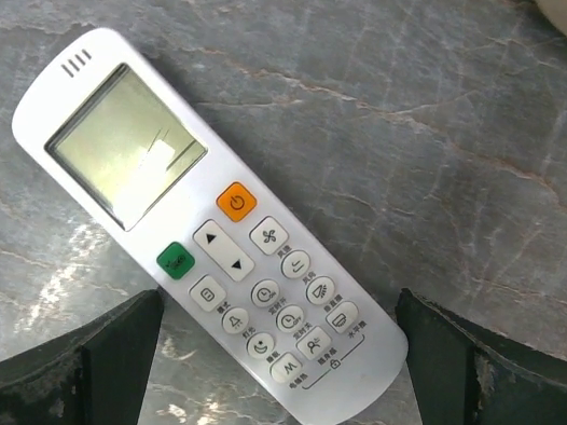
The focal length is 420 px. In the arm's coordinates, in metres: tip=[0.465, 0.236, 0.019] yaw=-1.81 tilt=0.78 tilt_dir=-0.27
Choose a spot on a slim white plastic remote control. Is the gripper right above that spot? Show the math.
Slim white plastic remote control: pixel (98, 119)
Spot straight below the gripper: (276, 298)
Offset right in the picture ≈ -0.054 m
Offset up in the picture ≈ 0.059 m
Picture right, in the arm's axes = (cos(yaw), sin(yaw)) = (cos(-1.81), sin(-1.81)) = (-0.237, -0.972)
Picture up, in the arm's axes = (-sin(yaw), cos(yaw)) = (0.972, -0.237)
Move = offset right · picture right + offset up · picture up = -0.054 · (-0.237, -0.972) + 0.059 · (0.972, -0.237) = (0.070, 0.039) m
Goal = tip + move = (0.465, 0.236) + (0.070, 0.039) = (0.535, 0.275) m
Distance to move = √(0.070² + 0.039²) = 0.080 m
Lined up (within 0.02 m)? 0.080 ≥ 0.02, so no
